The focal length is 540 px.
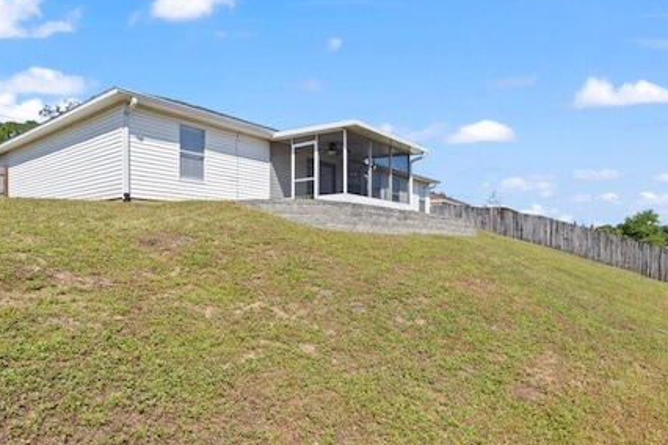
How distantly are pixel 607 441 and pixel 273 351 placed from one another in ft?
9.43

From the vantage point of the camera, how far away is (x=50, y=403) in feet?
10.8

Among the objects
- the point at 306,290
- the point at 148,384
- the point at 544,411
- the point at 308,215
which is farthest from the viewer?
the point at 308,215

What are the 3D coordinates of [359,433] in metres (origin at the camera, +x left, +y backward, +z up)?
(-0.18, -3.83, -1.52)

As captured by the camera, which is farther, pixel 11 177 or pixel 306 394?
pixel 11 177

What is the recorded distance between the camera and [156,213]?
390 inches

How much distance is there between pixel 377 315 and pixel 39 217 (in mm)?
5569

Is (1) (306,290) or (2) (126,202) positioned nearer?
(1) (306,290)

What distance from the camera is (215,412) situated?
11.9 feet

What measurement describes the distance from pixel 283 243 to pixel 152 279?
9.82 feet

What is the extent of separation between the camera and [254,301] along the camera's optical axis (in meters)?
5.87

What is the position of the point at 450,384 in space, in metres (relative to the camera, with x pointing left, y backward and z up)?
(-1.05, -4.90, -1.48)

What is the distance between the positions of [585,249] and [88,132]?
1888 centimetres

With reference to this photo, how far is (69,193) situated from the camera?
14.5 meters

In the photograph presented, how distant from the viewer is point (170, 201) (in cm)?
1305

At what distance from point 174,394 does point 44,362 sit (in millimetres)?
981

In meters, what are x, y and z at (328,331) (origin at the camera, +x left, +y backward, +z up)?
(0.07, -5.50, -1.13)

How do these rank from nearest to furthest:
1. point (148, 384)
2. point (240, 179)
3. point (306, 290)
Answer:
point (148, 384)
point (306, 290)
point (240, 179)

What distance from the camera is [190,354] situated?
4.35 meters

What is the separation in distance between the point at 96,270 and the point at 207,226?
320 cm

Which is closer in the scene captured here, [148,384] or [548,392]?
[148,384]

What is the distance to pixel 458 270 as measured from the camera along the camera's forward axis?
932 cm

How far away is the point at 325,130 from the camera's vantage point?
49.6 ft
